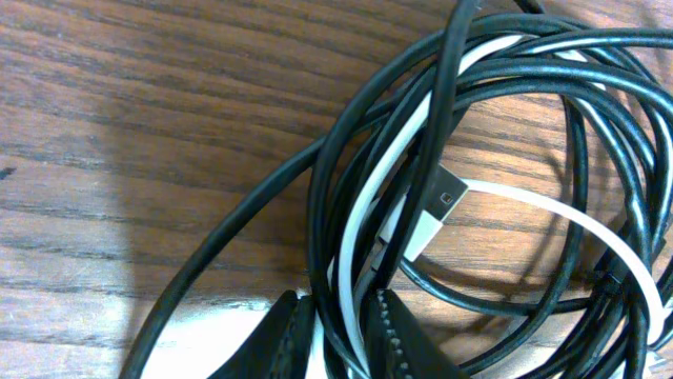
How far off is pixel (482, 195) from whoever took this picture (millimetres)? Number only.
118

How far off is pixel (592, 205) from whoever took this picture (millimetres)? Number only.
135

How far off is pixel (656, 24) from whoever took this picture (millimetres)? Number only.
127

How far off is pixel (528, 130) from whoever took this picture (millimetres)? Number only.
119

